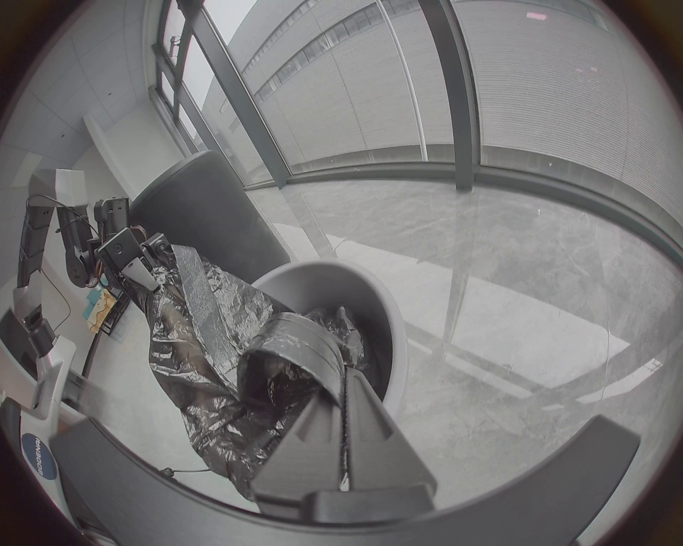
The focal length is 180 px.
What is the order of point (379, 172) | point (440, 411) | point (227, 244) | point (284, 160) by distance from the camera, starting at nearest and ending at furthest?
1. point (440, 411)
2. point (227, 244)
3. point (379, 172)
4. point (284, 160)

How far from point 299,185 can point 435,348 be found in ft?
4.525

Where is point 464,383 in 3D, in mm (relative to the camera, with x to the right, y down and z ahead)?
(213, 188, 252)

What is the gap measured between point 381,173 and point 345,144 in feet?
0.978

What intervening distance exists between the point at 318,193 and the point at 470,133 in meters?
0.820

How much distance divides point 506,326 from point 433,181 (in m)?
0.638

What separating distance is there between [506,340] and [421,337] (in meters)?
0.165

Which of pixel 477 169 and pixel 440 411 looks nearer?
pixel 440 411

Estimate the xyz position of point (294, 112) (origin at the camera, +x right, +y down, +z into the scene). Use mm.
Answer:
(-295, -1010, 909)

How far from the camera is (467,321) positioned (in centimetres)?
30.9

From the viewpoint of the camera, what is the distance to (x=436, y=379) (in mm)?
276

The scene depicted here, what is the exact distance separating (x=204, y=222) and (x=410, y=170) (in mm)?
804

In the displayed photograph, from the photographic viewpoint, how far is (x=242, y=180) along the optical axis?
2.124 m

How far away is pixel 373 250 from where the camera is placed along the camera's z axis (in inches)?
21.01

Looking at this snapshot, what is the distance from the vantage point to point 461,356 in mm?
281

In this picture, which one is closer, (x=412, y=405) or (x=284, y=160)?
(x=412, y=405)

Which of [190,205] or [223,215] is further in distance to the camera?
[223,215]

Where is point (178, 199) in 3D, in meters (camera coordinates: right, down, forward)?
(-0.301, -0.137, 0.255)

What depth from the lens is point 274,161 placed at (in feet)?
4.313

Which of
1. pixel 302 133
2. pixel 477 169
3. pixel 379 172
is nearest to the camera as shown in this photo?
pixel 477 169

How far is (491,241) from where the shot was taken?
1.286 ft

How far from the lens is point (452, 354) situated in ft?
0.948

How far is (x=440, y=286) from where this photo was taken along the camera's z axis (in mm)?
378
